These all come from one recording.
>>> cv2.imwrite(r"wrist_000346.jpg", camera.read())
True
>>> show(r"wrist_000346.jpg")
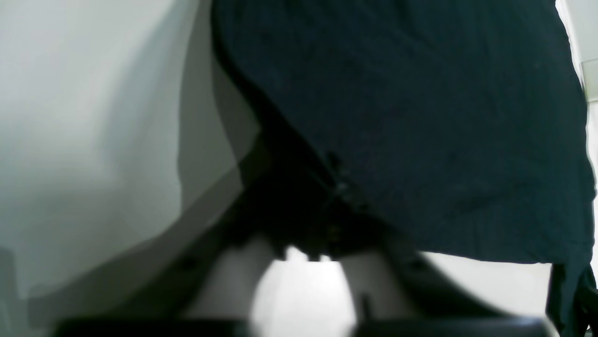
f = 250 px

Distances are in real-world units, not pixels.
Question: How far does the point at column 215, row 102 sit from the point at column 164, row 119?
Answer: Roughly 21 mm.

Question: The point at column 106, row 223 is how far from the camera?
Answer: It's 87 mm away.

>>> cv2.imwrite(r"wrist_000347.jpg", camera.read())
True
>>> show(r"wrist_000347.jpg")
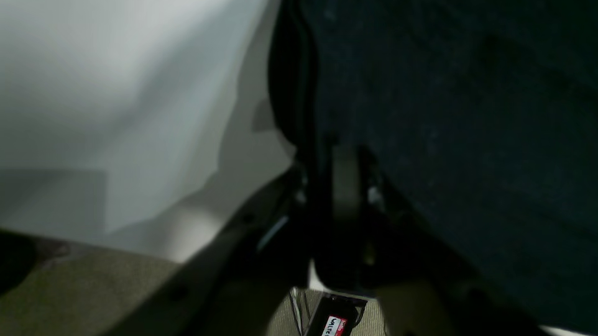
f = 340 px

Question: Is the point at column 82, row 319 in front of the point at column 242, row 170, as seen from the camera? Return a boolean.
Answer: false

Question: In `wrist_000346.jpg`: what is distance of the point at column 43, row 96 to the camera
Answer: Maybe 80 mm.

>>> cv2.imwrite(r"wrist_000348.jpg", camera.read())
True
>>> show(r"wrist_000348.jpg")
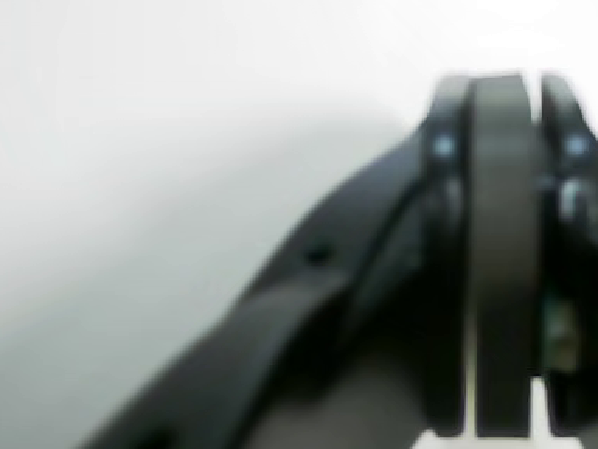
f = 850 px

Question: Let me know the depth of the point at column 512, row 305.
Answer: Its depth is about 98 mm.

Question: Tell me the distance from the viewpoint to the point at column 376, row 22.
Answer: Roughly 143 mm from the viewpoint.

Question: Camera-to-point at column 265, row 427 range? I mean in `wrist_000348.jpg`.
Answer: Maybe 71 mm.

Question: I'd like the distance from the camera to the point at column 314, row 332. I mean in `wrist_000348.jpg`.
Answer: 81 mm.

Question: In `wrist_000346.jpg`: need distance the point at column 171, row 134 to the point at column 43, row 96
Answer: Close to 38 mm.

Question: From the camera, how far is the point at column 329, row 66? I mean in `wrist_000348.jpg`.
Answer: I'd estimate 144 mm.

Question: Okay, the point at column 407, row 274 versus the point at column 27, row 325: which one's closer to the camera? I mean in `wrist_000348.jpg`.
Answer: It's the point at column 407, row 274.

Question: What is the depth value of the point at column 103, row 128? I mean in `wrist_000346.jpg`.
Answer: It's roughly 87 mm from the lens.

